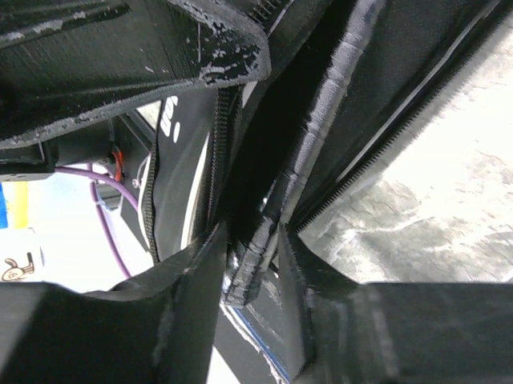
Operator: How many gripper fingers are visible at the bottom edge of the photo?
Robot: Two
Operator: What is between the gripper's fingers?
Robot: A long, dark wrapped handle or strip
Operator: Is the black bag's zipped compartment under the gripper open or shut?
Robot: Open
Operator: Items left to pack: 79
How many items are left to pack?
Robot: There are 79 items left to pack.
Operator: Where is the spot at pixel x=321, y=136 left-right relative to the gripper fingers, and how far? Tell me briefly.
Robot: Probably 2.9 cm to the right.
